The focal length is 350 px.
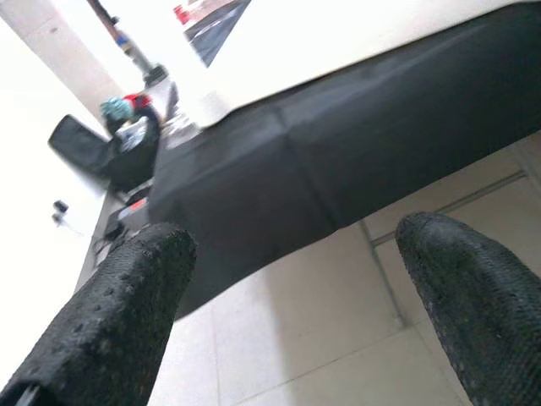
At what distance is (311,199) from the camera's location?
32.9cm

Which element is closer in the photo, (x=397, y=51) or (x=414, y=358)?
(x=397, y=51)

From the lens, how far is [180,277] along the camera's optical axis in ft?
0.29

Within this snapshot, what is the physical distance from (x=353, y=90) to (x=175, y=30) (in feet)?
0.63

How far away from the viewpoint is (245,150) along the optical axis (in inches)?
13.20

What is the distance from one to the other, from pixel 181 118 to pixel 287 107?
195mm

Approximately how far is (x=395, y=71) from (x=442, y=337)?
11.04 inches

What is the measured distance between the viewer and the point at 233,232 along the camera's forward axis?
1.116ft

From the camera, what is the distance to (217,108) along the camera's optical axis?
0.39 m

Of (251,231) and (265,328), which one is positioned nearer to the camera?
(251,231)

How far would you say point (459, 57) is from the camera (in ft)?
0.96

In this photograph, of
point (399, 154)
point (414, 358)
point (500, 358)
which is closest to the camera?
point (500, 358)

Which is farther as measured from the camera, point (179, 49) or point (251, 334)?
point (251, 334)

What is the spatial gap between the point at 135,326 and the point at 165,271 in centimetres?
1.7

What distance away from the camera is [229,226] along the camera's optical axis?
1.110ft

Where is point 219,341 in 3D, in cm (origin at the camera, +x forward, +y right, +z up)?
(109.7, -17.3, -44.5)

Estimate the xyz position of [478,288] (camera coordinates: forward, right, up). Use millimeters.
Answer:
(68, 41, -17)

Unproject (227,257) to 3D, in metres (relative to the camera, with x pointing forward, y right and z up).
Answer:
(0.349, -0.046, -0.056)

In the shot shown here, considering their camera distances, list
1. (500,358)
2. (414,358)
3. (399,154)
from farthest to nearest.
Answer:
(414,358), (399,154), (500,358)

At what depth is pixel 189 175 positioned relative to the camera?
0.35 meters

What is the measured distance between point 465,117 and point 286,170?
0.534ft

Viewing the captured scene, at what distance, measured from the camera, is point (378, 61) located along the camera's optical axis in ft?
1.09

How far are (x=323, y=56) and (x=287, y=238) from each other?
19.2 cm
